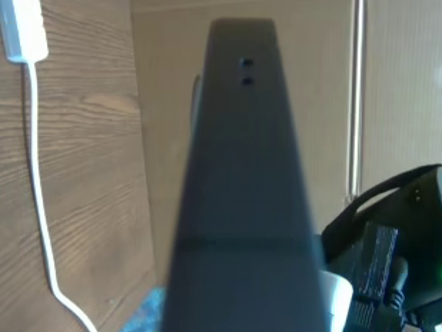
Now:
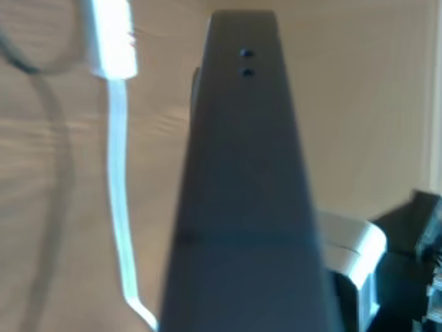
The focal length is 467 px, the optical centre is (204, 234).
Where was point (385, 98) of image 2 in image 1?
[307, 88]
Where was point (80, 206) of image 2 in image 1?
out of view
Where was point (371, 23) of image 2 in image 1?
[293, 14]
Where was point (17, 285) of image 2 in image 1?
out of view
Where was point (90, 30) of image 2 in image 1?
[3, 12]
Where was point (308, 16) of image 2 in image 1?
[232, 5]
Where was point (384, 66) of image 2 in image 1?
[305, 57]
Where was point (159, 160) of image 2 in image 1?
[83, 149]
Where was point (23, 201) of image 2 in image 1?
out of view
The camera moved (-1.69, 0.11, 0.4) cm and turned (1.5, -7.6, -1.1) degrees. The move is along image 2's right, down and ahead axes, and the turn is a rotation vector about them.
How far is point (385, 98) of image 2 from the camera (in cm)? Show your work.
In image 1: (307, 88)
Lens distortion: small
Without the rotation = (307, 88) rotated by (-1.5, 7.6, 1.1) degrees = (376, 99)
Disparity in x = 376 − 385 = -9 px, too small to triangulate
Depth ≈ 88.3 cm
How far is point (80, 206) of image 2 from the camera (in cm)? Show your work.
In image 1: out of view, so can't triangulate
Depth ≈ 55.4 cm
